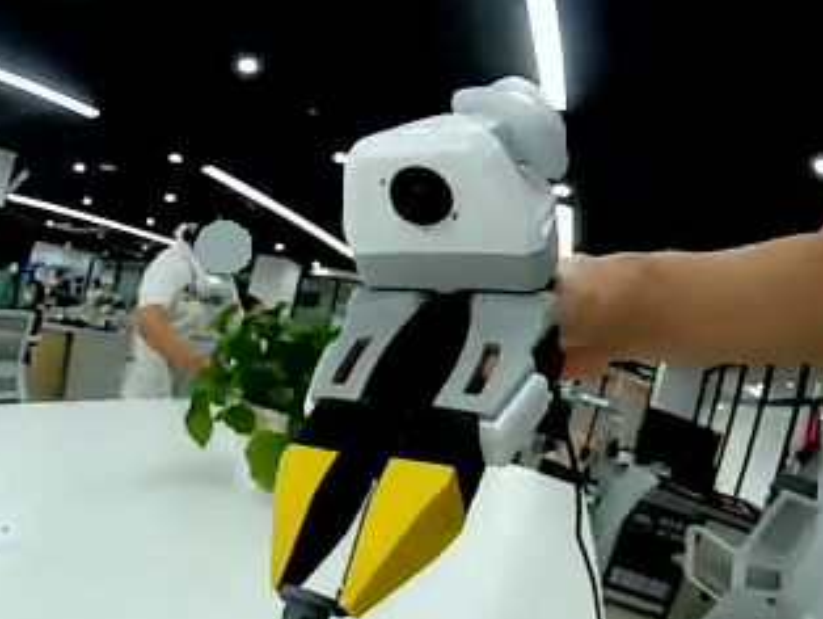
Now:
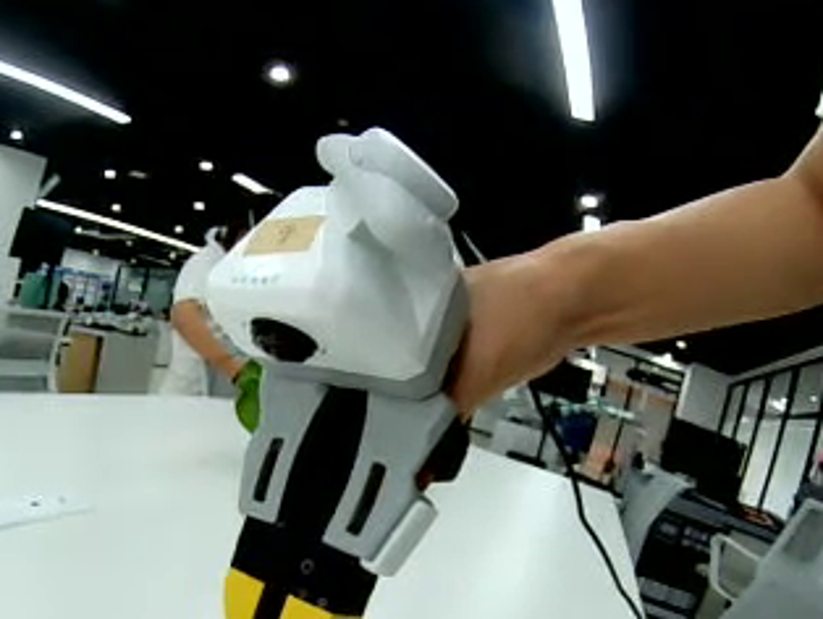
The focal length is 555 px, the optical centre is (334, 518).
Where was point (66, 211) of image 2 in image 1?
[37, 204]
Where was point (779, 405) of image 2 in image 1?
[755, 391]
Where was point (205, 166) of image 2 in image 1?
[175, 158]
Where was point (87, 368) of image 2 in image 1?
[58, 365]
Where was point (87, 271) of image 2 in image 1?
[60, 264]
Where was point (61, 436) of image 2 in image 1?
[15, 453]
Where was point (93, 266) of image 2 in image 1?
[65, 259]
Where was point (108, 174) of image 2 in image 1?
[78, 168]
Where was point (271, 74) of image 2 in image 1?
[239, 66]
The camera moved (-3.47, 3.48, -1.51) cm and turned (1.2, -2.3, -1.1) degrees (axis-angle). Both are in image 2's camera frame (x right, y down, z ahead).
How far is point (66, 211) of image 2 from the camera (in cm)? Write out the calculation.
In image 1: (37, 204)
Lens distortion: too large to triangulate
Estimated depth: about 529.9 cm
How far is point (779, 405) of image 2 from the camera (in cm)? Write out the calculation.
In image 1: (755, 391)
Lens distortion: too large to triangulate
Estimated depth: about 425.7 cm
